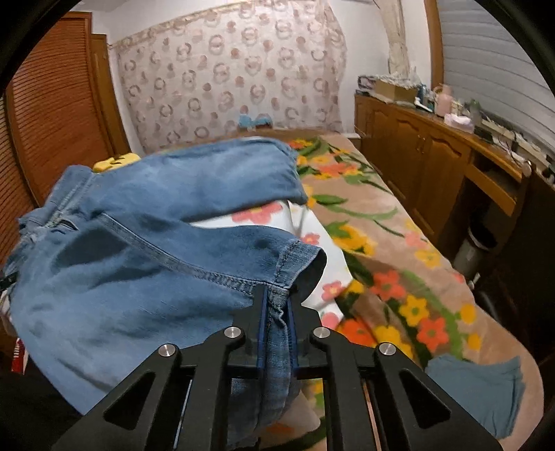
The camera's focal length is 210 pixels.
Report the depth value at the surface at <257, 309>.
4 in

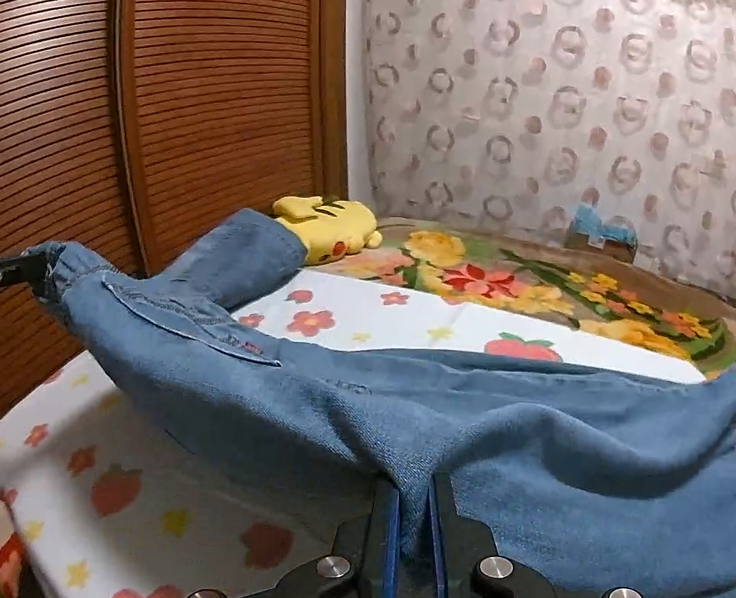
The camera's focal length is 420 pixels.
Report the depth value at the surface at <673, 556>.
4 in

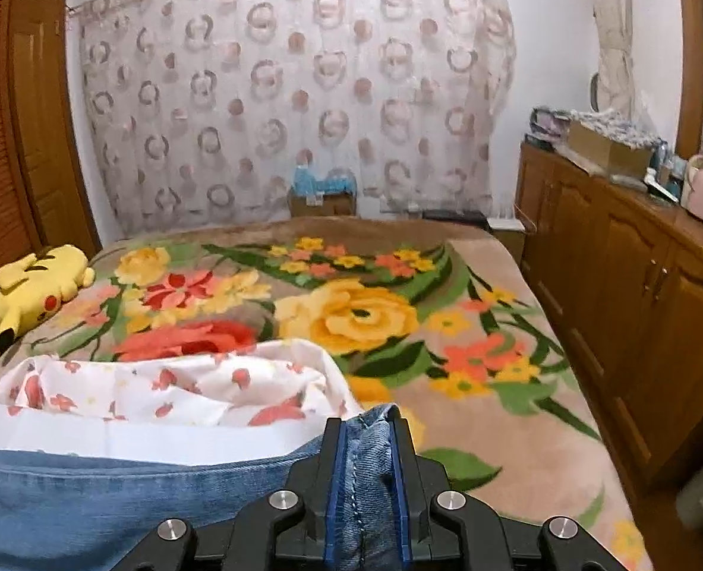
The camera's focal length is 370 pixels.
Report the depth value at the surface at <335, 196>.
63 in

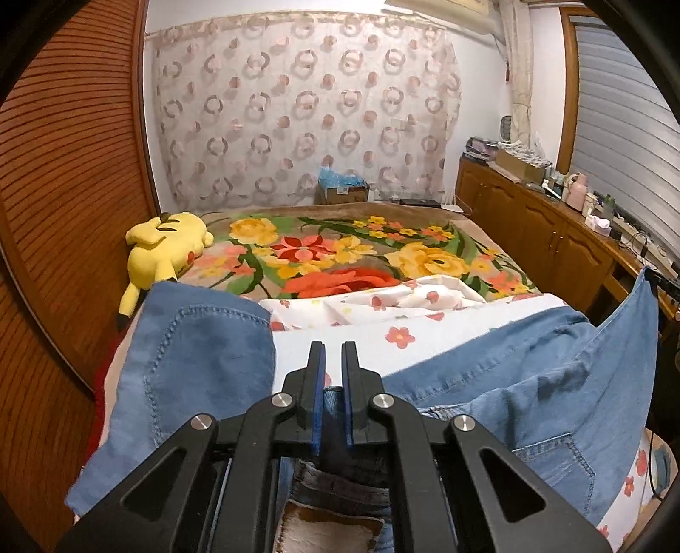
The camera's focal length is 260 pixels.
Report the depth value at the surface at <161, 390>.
7 in

